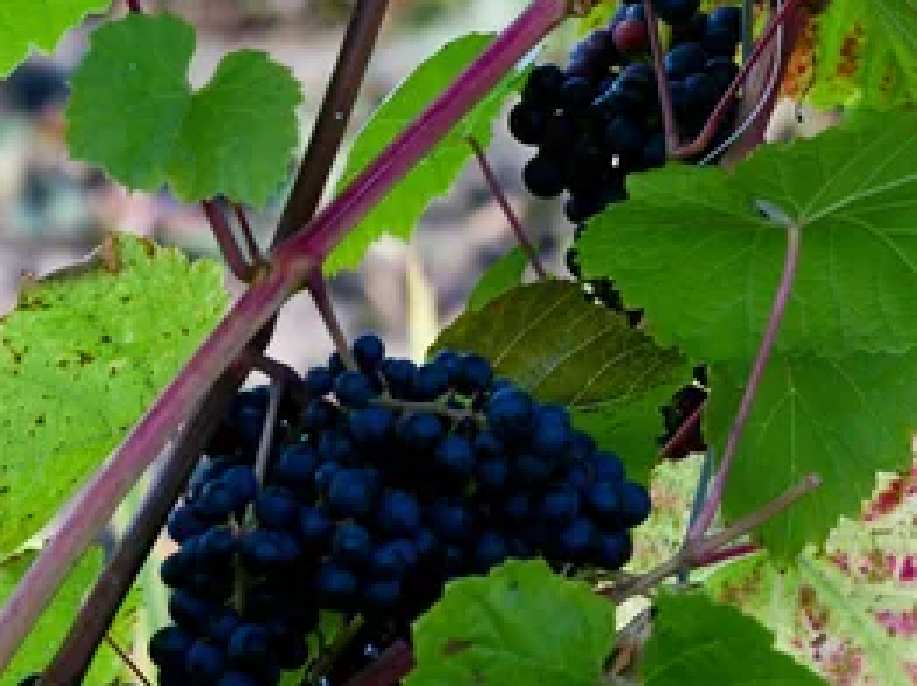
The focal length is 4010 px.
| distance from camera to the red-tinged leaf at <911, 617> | 4.4 ft |
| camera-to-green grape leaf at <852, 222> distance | 4.0 ft |
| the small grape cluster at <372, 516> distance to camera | 3.8 ft |
